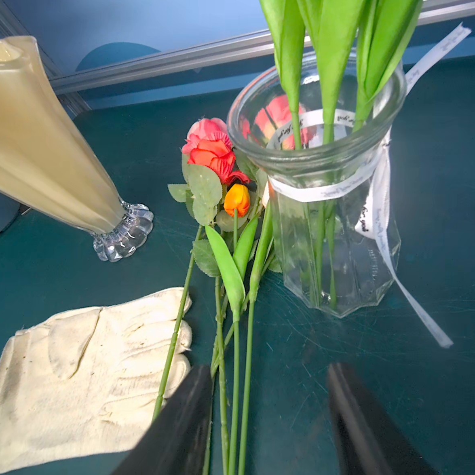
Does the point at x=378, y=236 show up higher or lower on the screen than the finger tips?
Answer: higher
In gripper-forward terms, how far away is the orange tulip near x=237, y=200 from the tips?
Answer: roughly 25.8 centimetres
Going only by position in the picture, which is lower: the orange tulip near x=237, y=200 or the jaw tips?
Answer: the jaw tips
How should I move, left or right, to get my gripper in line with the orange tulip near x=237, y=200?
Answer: left
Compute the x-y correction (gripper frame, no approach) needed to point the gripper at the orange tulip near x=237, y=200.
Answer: 3.5 centimetres to the left; 3.4 centimetres down
